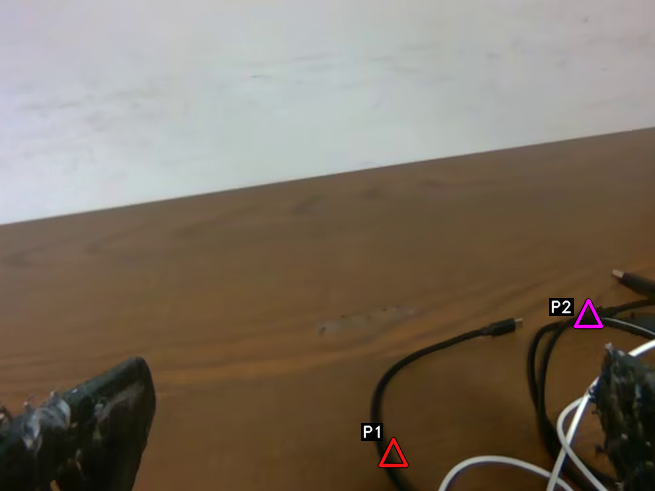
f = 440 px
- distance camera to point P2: 32.6 cm.
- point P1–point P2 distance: 18.9 cm.
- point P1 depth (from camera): 26.1 cm.
